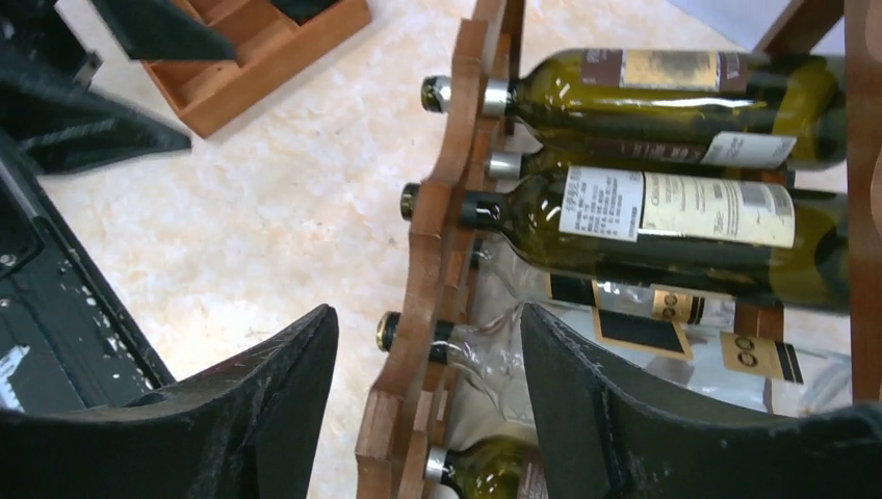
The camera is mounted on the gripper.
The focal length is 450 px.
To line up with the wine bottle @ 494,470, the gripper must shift right.
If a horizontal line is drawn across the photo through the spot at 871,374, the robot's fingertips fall above it.
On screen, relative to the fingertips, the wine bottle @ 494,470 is lower.
